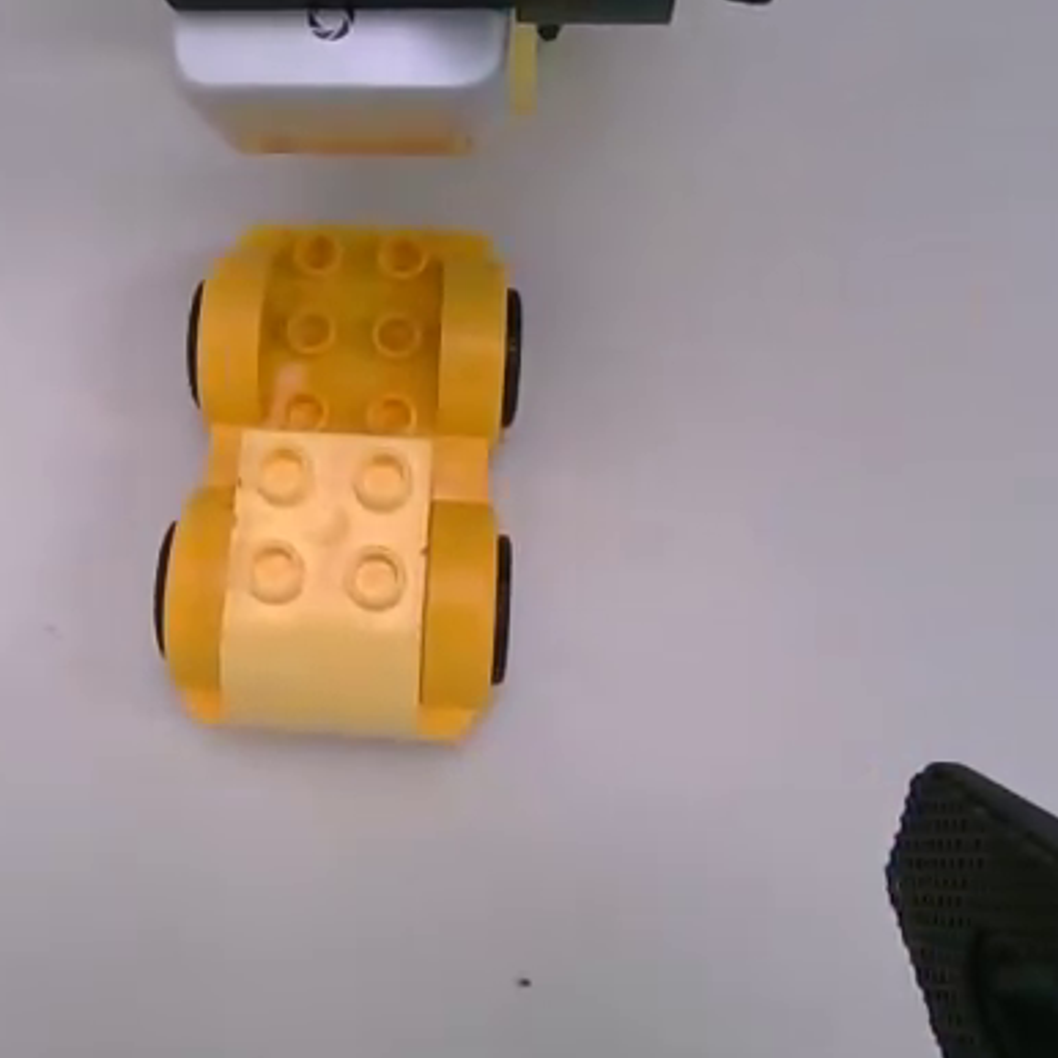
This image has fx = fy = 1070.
I'm wondering whether the pale yellow block at pixel x=330, y=549 is less wide than 70 mm.
a) No b) Yes
b
What is the length of the pale yellow block at pixel x=330, y=549 at its widest or tallest, whichever is longer?
a) 49 mm b) 99 mm
a
Camera-to-pale yellow block at pixel x=330, y=549 range?
a) 170 mm b) 276 mm c) 105 mm
a
